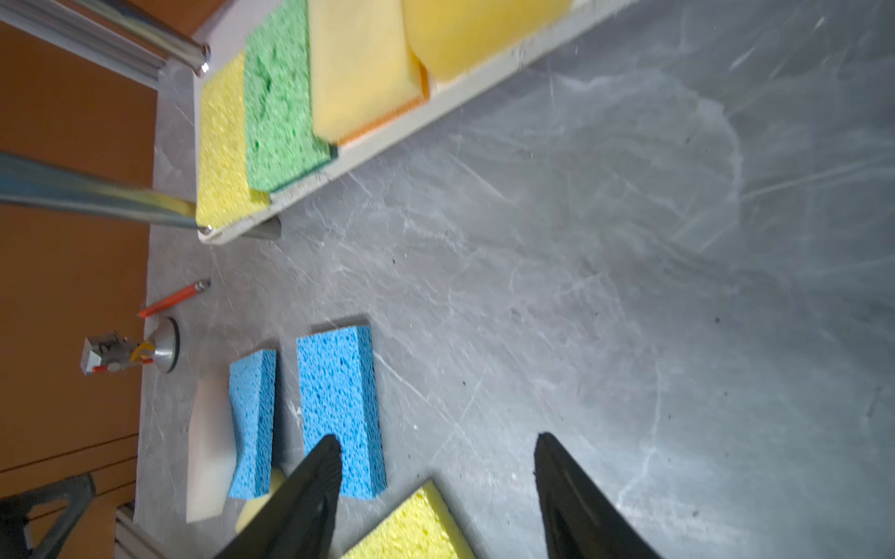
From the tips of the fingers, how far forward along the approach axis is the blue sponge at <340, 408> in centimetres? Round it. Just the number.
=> 12
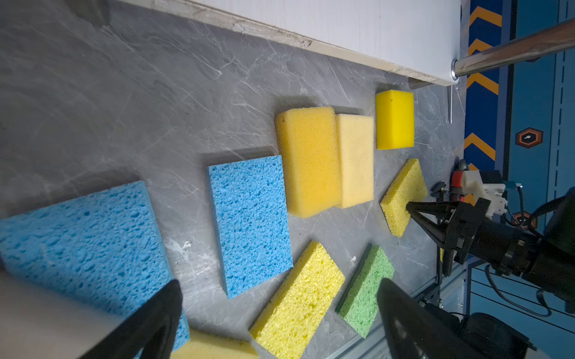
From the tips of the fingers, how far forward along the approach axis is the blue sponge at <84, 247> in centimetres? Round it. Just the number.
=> 4
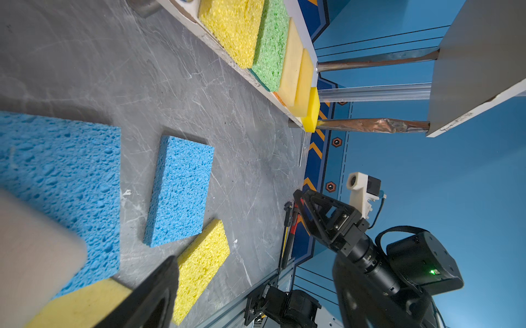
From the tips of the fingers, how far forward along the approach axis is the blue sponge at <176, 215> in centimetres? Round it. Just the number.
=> 12
